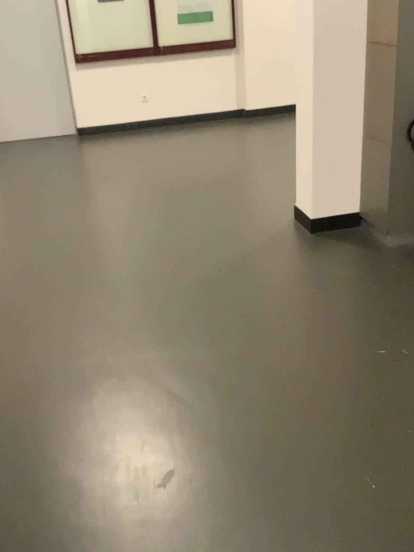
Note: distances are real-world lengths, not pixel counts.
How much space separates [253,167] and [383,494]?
3510mm

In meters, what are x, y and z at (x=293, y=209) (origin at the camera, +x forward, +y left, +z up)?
(4.11, -0.59, 0.45)

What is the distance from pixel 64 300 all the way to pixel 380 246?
1.78 m

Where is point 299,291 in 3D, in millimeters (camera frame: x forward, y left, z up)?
(3034, -459, -76)

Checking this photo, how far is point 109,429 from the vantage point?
7.14 ft

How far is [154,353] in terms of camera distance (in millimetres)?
2621

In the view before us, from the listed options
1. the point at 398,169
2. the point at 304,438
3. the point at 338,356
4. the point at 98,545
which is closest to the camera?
the point at 98,545

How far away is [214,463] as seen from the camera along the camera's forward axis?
78.4 inches

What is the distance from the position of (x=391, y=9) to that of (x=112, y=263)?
2.00 meters

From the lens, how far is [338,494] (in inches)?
72.7

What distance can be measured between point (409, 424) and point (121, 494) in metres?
0.99

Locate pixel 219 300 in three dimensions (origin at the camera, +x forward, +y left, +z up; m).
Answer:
(3.00, -0.06, -0.12)

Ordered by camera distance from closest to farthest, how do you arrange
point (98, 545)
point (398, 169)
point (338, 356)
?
point (98, 545), point (338, 356), point (398, 169)

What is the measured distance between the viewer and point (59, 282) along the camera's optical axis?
331 cm

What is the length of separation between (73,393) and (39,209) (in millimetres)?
2351

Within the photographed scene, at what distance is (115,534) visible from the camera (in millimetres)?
1762

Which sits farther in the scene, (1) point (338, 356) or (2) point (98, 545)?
(1) point (338, 356)

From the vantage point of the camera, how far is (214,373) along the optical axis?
2464 millimetres

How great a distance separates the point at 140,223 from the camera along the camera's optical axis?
4011 mm

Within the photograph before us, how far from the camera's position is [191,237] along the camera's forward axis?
373 centimetres

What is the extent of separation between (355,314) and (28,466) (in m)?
1.57

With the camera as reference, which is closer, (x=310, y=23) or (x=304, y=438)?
(x=304, y=438)
